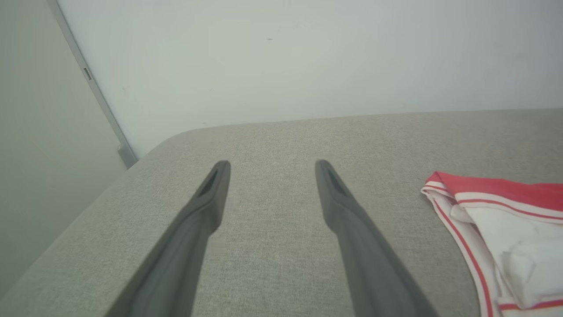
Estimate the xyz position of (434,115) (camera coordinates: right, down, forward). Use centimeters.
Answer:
(31.1, -7.4, 42.9)

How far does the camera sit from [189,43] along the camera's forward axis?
2.027 ft

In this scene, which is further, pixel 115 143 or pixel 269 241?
pixel 115 143

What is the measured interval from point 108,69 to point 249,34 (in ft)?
1.642

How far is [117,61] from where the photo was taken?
2.202 feet

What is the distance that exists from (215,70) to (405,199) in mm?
612

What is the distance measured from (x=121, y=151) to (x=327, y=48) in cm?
83.6

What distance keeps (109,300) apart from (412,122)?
0.508m

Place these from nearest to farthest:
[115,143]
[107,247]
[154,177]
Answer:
1. [107,247]
2. [154,177]
3. [115,143]

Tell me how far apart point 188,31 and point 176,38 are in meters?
0.045

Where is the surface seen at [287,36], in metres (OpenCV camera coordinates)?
(0.016, -0.312, 0.577)

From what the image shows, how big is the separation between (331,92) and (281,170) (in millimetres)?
406

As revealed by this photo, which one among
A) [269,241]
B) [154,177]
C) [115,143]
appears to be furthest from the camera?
[115,143]

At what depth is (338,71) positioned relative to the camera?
1.996 feet

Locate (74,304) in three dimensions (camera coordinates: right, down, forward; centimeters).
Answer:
(-20.9, 15.3, 19.8)

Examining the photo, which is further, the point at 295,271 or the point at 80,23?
the point at 80,23

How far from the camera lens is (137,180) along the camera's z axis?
14.60 inches

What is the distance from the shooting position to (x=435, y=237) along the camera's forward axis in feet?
0.670

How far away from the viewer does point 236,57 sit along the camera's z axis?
623mm

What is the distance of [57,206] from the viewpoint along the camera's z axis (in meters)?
0.594

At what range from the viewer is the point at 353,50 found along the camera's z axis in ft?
1.887

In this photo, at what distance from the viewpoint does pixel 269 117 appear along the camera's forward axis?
70.9cm

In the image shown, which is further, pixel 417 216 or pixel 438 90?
pixel 438 90
